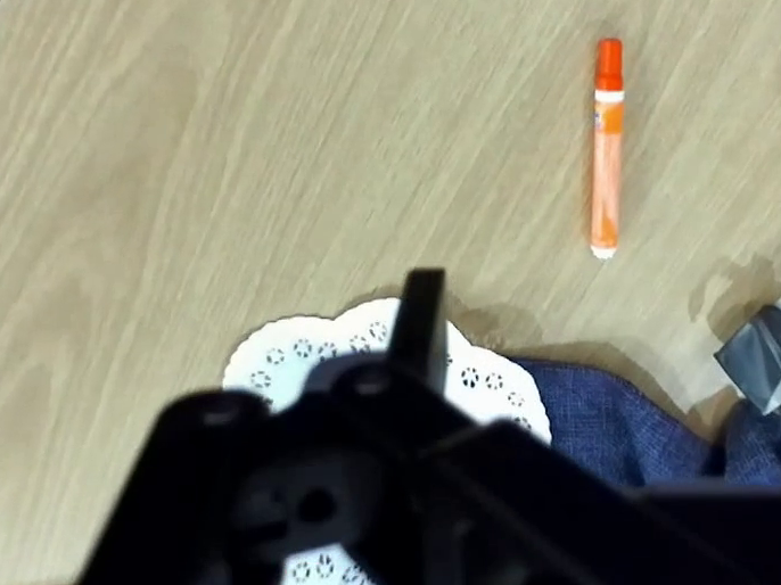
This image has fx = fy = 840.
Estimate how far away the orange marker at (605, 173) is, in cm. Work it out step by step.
True span ≈ 13.0 cm
Opposite edges: (602, 259), (611, 39)
Span in pixels = √((611 − 602)² + (259 − 39)²) = 220 px
Distance = focal length × true span ÷ span in pixels = 840 × 13.0 ÷ 220 = 49.6 cm
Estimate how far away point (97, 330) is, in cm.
50.3
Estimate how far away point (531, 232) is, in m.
0.509
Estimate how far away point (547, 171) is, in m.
0.495
